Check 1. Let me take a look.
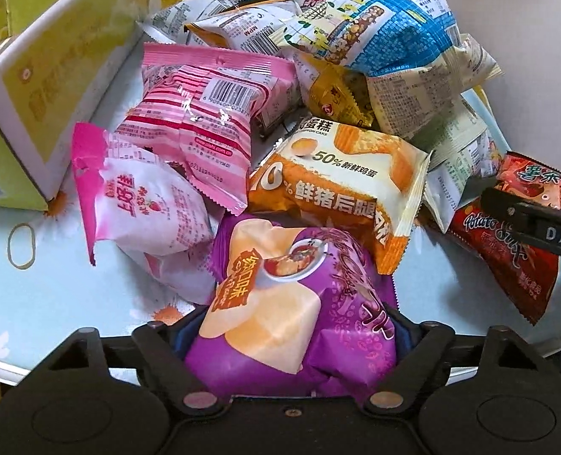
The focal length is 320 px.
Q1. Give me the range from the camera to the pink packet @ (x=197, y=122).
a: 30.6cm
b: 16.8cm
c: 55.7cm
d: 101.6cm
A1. b

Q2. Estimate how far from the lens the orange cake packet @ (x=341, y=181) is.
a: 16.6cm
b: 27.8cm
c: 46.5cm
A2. a

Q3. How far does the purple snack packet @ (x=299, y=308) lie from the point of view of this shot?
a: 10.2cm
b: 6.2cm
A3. a

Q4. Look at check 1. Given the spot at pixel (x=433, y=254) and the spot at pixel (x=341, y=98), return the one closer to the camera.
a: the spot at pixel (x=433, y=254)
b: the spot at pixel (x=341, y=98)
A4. b

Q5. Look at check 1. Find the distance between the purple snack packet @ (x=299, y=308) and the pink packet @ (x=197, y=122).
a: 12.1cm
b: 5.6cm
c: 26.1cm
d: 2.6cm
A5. a

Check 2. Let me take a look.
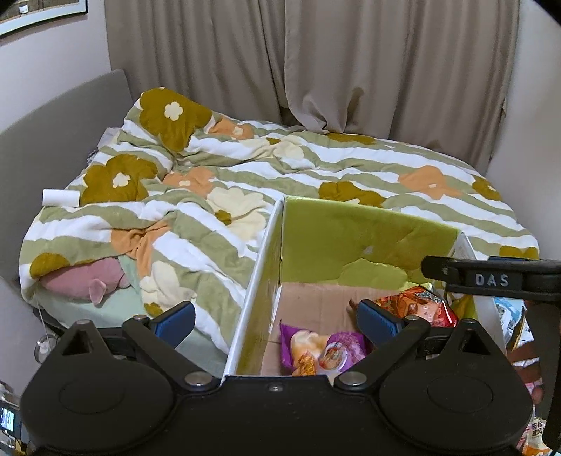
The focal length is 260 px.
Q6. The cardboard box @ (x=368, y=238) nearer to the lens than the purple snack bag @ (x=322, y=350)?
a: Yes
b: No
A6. b

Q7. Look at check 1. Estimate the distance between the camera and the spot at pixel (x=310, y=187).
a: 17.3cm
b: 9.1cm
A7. a

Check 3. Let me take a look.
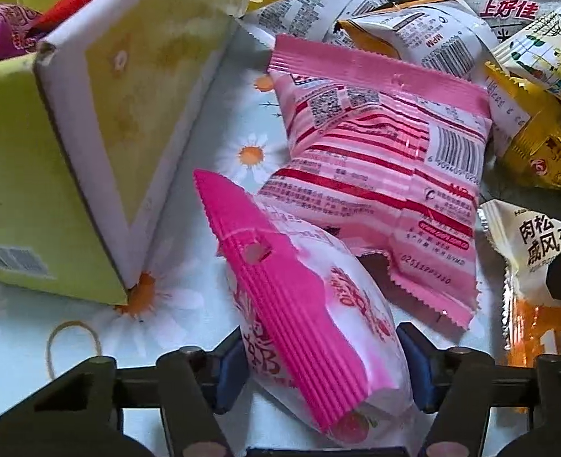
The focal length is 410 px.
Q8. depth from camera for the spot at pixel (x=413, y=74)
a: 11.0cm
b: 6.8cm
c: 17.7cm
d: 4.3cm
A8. c

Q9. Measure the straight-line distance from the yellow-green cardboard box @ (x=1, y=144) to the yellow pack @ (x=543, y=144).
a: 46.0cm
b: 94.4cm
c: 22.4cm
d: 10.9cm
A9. c

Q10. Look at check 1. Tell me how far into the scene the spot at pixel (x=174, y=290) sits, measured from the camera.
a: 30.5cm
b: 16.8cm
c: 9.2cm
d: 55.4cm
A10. b

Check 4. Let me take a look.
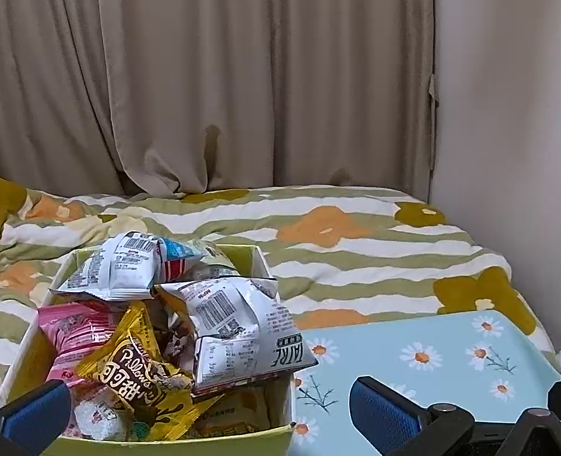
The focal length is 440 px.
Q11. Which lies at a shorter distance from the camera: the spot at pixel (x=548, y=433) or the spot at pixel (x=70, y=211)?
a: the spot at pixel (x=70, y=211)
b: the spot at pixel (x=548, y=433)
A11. b

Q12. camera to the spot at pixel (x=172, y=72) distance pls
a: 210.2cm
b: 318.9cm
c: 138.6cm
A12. c

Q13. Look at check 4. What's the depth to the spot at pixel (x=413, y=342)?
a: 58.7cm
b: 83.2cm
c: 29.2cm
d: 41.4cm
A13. a

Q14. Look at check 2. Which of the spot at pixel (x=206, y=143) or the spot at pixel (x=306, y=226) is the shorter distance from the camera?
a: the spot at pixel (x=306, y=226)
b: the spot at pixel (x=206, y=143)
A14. a

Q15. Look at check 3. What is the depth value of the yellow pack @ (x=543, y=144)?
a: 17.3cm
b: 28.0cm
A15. a

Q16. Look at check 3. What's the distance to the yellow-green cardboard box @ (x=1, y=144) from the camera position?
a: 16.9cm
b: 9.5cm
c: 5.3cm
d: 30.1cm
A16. b

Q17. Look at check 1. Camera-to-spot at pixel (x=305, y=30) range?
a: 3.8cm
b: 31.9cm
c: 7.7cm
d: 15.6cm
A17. d

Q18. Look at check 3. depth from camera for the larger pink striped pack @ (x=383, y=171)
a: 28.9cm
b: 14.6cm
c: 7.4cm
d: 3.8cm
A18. b

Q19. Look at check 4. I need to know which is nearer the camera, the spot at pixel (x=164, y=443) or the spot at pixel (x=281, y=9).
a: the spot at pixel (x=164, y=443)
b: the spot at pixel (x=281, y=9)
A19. a

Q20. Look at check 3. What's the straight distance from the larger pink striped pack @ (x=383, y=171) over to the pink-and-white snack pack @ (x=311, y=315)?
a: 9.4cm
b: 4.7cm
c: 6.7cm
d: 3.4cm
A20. c

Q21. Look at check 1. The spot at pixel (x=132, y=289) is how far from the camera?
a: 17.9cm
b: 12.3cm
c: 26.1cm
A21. a

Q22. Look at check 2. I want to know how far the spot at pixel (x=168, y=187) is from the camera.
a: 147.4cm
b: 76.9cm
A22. b

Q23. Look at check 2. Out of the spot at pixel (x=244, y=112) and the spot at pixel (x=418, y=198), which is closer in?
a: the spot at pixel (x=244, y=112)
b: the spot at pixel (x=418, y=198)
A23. b

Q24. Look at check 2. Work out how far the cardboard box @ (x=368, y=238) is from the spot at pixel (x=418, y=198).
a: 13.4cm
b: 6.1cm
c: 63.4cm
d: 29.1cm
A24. c

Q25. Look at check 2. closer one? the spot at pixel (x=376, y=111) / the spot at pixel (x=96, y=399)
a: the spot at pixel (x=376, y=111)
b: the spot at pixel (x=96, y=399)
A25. b

